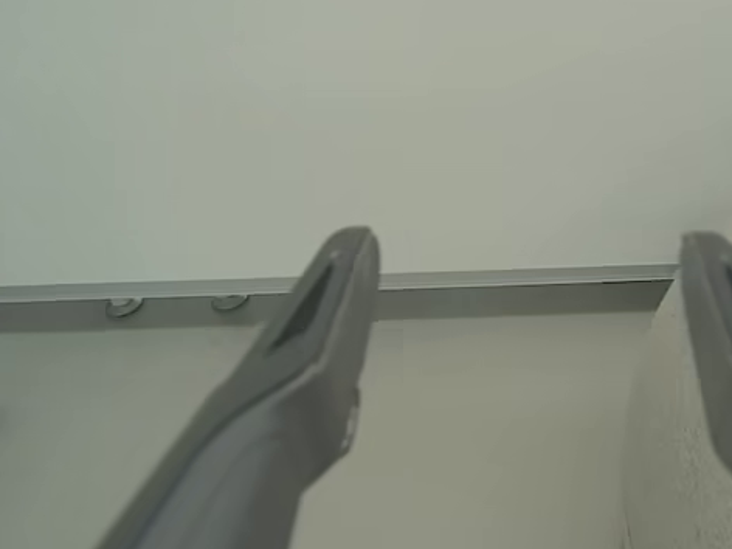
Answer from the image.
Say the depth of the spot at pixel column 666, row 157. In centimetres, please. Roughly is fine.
About 62 cm from the camera.
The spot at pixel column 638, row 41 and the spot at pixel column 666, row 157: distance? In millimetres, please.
Somewhere around 114 mm.
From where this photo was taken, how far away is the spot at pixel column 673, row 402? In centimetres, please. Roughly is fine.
35 cm.
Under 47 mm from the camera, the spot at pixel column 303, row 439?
No
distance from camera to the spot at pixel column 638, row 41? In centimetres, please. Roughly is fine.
Looks like 56 cm.
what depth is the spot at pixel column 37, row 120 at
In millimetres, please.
About 675 mm from the camera.
